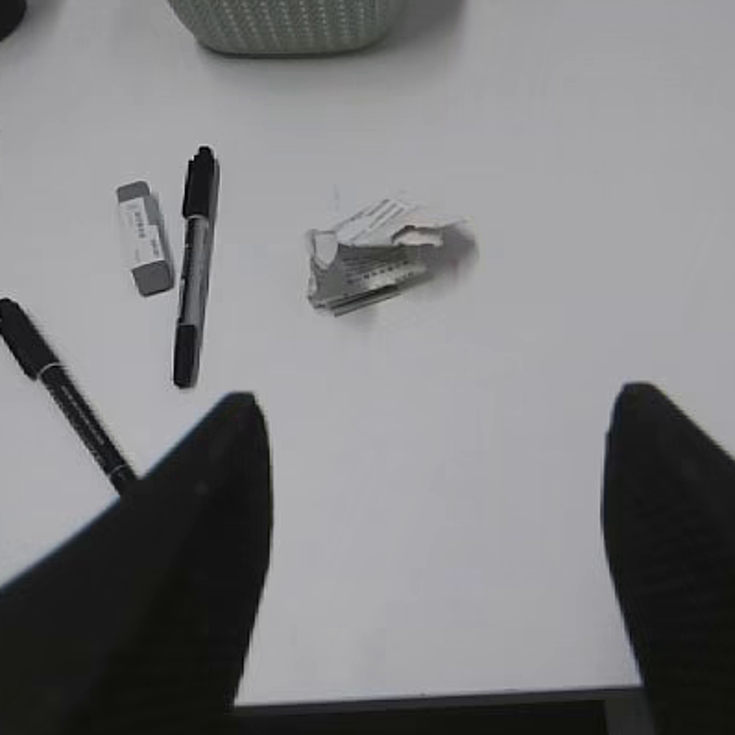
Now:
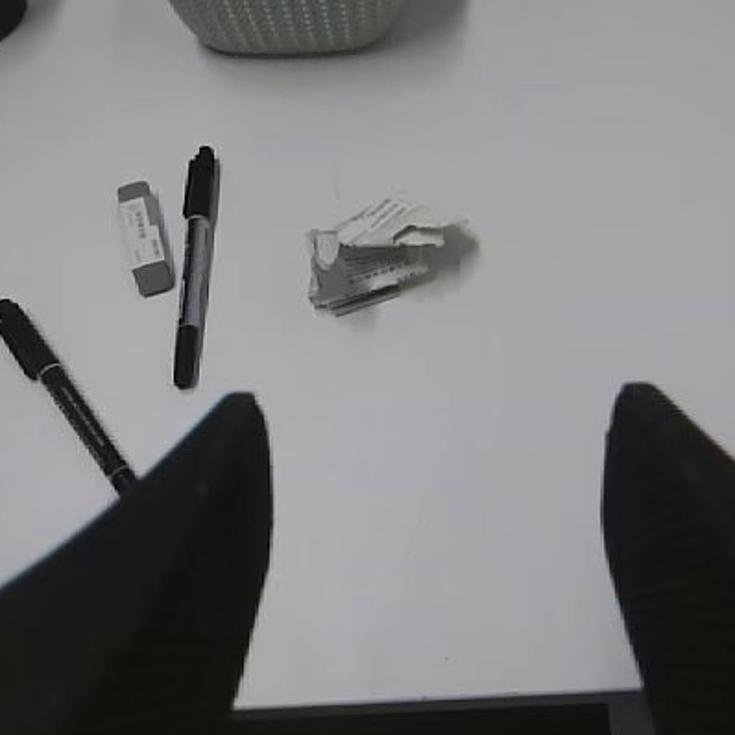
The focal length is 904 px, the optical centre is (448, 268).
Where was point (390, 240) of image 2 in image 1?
[389, 240]
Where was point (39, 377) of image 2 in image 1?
[39, 376]
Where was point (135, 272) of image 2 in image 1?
[134, 271]
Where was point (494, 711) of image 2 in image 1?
[491, 708]
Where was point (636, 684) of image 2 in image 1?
[635, 681]
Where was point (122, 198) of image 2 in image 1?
[122, 198]
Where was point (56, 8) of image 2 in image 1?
[56, 9]
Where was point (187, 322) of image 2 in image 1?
[186, 321]
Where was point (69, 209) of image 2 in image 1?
[68, 209]
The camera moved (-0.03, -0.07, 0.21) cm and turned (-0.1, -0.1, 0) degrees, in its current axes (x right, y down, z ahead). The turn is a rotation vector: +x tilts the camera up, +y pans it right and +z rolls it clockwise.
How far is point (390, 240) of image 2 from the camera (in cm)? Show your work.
Same point in image 1: (389, 240)
Lens distortion: small
Corrected for the turn = (389, 240) rotated by (0.1, 0.1, 0) degrees = (391, 238)
Shift in y = 238 − 240 = -2 px, too small to triangulate
Depth by eye ≈ 40.3 cm
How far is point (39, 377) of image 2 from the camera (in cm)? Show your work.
Same point in image 1: (39, 376)
Lens distortion: small
Corrected for the turn = (39, 376) rotated by (0.1, 0.1, 0) degrees = (41, 374)
Shift in y = 374 − 377 = -3 px, too small to triangulate
Depth by eye ≈ 38.7 cm
